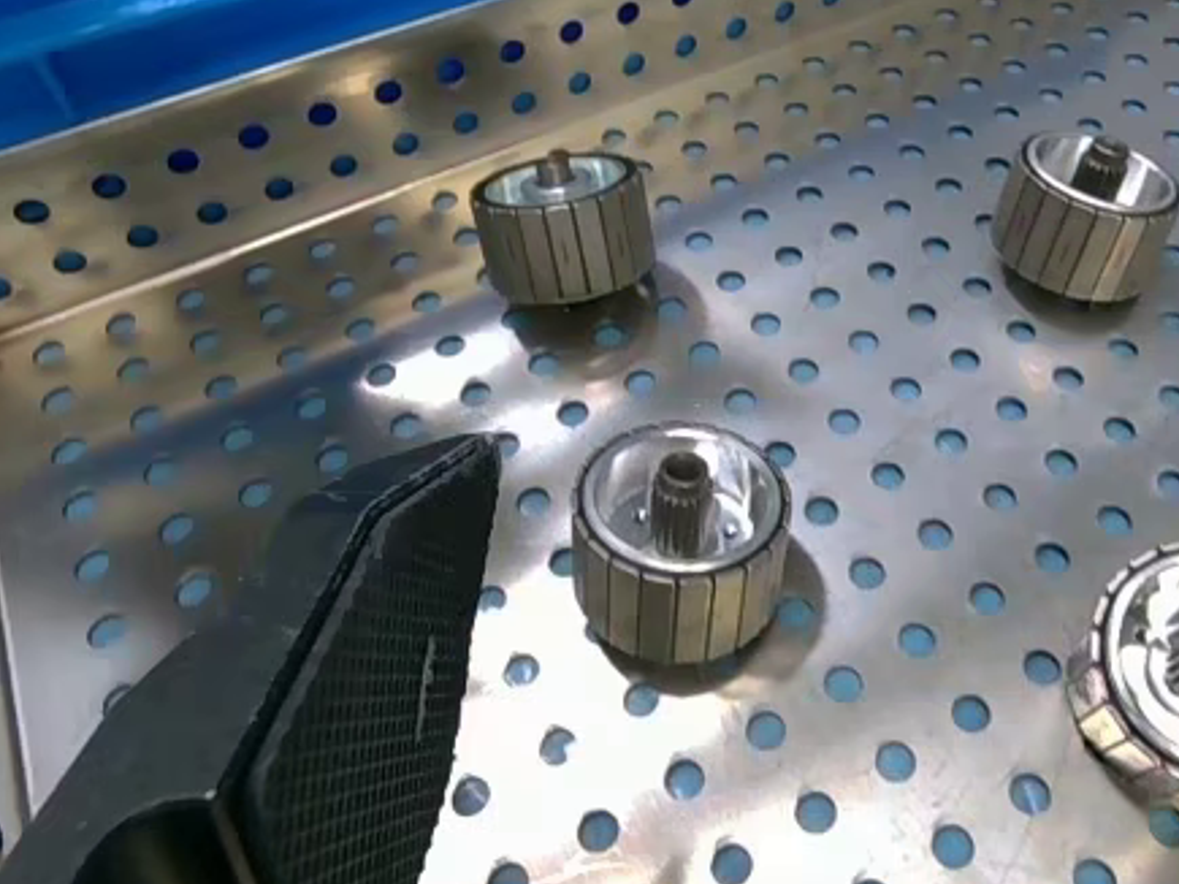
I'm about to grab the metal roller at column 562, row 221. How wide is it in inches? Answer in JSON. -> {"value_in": 1.3}
